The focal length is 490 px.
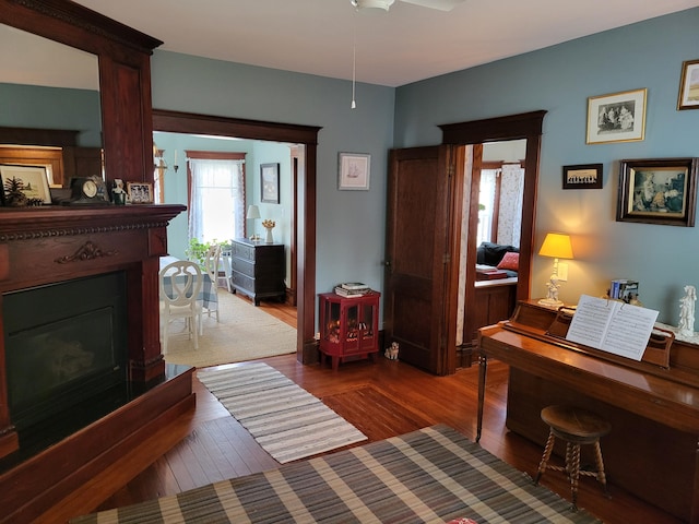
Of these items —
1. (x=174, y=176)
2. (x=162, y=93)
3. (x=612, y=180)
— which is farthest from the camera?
(x=174, y=176)

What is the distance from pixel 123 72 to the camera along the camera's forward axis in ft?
11.1

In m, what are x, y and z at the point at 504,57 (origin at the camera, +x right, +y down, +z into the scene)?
(1.23, -1.63, 3.88)

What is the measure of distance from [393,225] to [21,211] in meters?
3.35

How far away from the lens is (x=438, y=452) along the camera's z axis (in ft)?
10.4

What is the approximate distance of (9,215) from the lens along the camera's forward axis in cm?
236

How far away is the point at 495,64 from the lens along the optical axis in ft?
13.1

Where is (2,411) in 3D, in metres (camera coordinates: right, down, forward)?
(-1.78, 0.76, 2.49)

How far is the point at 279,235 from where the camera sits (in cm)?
749

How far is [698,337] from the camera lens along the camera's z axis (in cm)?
264

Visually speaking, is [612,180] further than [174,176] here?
No

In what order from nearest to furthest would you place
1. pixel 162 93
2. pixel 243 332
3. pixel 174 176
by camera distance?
pixel 162 93
pixel 243 332
pixel 174 176

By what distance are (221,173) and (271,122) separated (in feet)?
13.3

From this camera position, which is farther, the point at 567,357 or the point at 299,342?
the point at 299,342

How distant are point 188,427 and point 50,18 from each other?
276cm

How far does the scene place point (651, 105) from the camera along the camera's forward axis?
9.78 ft

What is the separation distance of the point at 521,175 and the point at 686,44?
16.8 feet

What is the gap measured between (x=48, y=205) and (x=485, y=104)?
131 inches

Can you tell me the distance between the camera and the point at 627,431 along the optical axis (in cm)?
281

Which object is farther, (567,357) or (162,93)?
(162,93)

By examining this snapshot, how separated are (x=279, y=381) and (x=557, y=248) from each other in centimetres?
256

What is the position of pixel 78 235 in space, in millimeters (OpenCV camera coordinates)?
(-1614, -159, 2895)

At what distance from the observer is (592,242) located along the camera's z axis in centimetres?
333
